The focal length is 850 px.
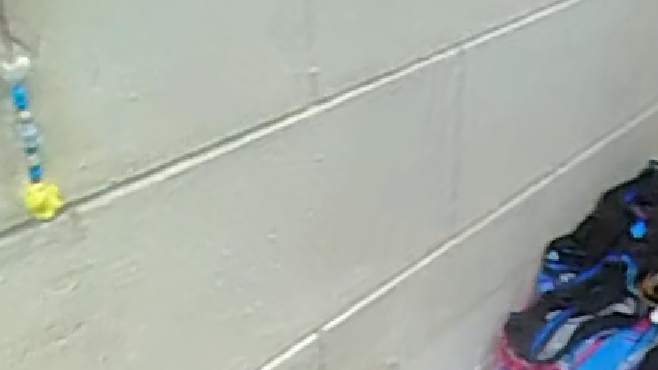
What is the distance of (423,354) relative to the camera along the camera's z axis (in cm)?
91.0

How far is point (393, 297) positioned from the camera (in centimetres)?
79.6

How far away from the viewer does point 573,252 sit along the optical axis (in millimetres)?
1025

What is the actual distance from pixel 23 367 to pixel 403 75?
36.9cm

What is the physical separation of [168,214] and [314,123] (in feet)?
0.417

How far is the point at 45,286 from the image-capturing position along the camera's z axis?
51.9cm

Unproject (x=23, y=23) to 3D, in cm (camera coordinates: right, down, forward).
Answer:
(-16.1, -8.5, 45.1)

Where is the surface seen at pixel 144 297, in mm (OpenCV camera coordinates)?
(-125, 76, 577)

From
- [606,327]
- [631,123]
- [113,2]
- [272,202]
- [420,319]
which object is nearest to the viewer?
[113,2]

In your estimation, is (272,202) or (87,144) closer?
(87,144)

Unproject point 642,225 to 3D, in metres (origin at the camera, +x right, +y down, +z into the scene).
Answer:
(0.373, 0.048, 1.014)

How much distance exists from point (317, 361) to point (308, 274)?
0.100m

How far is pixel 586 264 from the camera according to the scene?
3.328ft

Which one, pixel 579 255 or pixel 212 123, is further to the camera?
pixel 579 255

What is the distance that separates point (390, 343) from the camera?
33.16 inches

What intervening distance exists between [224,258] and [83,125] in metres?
0.161

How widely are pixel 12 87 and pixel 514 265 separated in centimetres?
68.5

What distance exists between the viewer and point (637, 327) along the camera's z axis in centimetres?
93.8

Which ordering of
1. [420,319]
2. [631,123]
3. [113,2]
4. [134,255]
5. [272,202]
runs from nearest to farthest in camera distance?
1. [113,2]
2. [134,255]
3. [272,202]
4. [420,319]
5. [631,123]

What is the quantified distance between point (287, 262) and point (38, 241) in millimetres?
224

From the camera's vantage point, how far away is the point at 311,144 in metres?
0.632

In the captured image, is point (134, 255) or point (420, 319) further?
point (420, 319)

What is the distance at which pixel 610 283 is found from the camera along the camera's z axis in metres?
0.981
